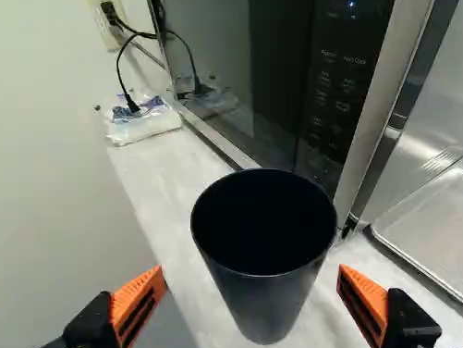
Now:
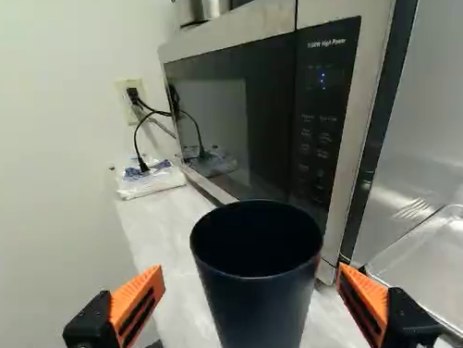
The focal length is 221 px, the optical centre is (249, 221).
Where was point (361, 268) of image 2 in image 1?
[367, 227]
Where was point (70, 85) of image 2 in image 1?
[32, 5]
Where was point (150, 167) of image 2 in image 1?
[140, 106]
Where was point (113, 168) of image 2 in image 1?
[98, 108]
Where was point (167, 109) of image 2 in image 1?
[151, 29]
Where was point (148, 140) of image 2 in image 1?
[133, 69]
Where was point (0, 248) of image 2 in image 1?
[0, 201]
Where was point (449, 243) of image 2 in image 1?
[462, 198]
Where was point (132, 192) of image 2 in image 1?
[124, 138]
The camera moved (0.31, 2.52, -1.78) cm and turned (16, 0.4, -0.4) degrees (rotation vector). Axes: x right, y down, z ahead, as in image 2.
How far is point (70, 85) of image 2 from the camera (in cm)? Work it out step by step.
Match in image 1: (32, 5)
Lens distortion: too large to triangulate
Estimated depth ≈ 48.5 cm
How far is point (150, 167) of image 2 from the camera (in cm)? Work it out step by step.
Match in image 1: (140, 106)
Lens distortion: small
With the camera's turn undone = (140, 106) rotated by (-16, -0.4, 0.4) degrees = (149, 175)
Shift in y = 175 − 167 = 8 px, too small to triangulate
Estimated depth ≈ 62.0 cm
